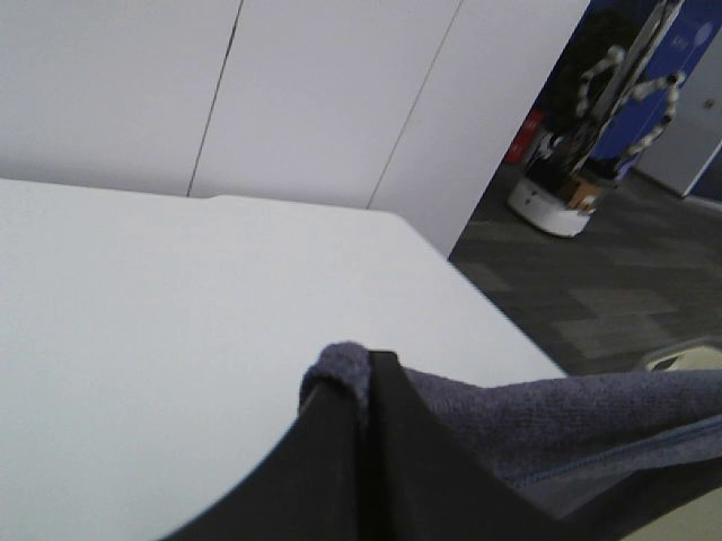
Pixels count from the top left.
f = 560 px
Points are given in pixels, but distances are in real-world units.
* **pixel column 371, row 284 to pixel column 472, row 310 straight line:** 18.6 centimeters
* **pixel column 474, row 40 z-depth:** 115.2 centimeters
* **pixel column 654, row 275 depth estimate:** 417.0 centimeters
